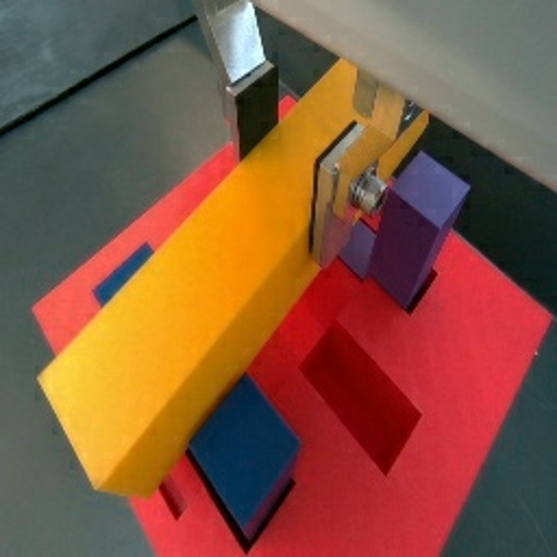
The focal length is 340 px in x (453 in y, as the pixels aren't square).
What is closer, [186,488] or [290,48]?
[186,488]

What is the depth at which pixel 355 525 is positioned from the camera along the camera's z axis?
0.162 meters

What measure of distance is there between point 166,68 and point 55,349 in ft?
0.977

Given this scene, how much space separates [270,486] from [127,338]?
0.203 ft

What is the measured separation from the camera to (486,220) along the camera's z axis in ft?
0.919

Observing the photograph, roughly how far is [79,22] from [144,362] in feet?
1.316

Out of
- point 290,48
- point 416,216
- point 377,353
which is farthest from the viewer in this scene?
point 290,48

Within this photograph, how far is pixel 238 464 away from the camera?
0.121m

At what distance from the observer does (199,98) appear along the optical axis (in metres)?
0.377

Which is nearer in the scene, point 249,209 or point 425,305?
point 249,209

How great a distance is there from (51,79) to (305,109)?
0.351 m

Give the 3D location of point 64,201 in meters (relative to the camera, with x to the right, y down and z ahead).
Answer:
(-0.194, -0.054, 0.315)

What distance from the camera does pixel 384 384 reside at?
20.0cm

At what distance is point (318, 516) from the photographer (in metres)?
0.163

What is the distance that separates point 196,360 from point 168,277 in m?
0.025

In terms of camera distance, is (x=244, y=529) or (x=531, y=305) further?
(x=531, y=305)

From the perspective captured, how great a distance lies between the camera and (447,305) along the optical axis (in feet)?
0.695

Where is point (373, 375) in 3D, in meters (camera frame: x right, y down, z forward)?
(0.061, 0.044, 0.205)

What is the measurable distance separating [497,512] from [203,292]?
22.2cm

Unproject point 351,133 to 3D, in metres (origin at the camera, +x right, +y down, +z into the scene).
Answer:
(0.027, -0.036, 0.114)

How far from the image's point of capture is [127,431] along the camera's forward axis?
95 mm

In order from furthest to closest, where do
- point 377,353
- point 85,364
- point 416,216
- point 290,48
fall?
point 290,48 > point 377,353 > point 416,216 > point 85,364

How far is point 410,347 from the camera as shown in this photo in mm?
200
